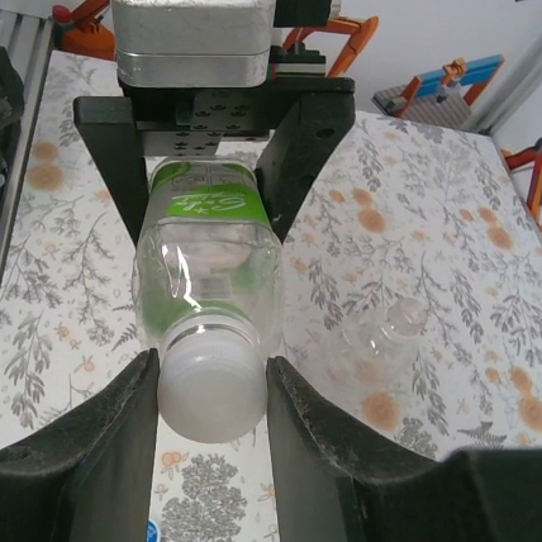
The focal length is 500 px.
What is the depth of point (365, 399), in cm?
50.7
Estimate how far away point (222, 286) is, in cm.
17.9
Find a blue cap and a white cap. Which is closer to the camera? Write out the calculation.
Blue cap: pixel (156, 532), depth ≈ 39.5 cm
White cap: pixel (212, 386), depth ≈ 14.2 cm
Comparison: 14.2 < 39.5
Answer: white cap
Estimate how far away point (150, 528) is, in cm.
39.6
